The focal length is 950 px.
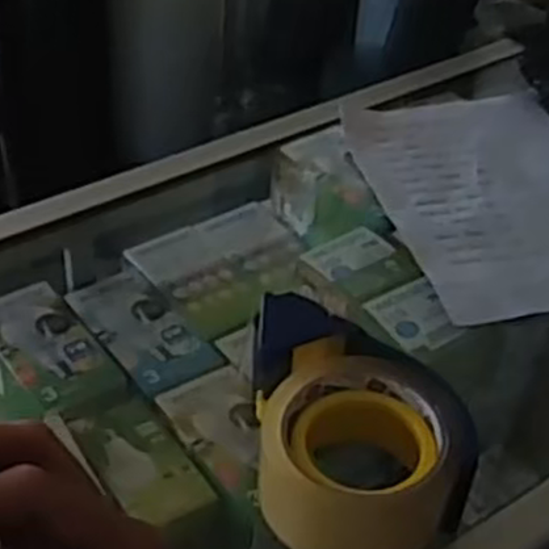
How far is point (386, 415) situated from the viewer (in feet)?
1.570

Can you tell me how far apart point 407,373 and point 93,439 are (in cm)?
22.1

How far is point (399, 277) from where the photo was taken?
2.124 feet

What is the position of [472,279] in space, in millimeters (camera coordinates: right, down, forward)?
(132, 4, 641)

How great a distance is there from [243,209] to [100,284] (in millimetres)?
147

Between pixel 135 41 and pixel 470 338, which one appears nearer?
pixel 470 338

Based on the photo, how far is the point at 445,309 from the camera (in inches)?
24.15

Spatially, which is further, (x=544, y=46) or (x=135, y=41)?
(x=135, y=41)

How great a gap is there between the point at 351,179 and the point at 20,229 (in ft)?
0.805

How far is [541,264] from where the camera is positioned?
65.8 cm

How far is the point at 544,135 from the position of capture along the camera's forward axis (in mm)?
796

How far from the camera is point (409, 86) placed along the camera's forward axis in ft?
2.919

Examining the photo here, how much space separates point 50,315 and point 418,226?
0.887ft

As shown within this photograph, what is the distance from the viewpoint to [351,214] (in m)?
0.714

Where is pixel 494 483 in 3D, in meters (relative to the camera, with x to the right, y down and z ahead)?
(0.162, 0.155, 0.694)

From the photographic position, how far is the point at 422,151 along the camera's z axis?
772mm

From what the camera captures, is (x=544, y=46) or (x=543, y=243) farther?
(x=544, y=46)

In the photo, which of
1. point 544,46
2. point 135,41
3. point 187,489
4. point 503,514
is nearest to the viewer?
point 503,514

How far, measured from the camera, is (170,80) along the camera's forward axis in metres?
1.660

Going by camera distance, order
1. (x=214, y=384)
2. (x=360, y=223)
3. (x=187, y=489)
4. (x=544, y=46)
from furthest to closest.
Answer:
(x=544, y=46), (x=360, y=223), (x=214, y=384), (x=187, y=489)

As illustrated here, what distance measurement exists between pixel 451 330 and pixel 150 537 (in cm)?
38.1

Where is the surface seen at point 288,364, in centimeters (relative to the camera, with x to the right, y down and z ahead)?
(0.7, 4.8, 50.8)

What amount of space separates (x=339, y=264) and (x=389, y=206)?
2.78 inches
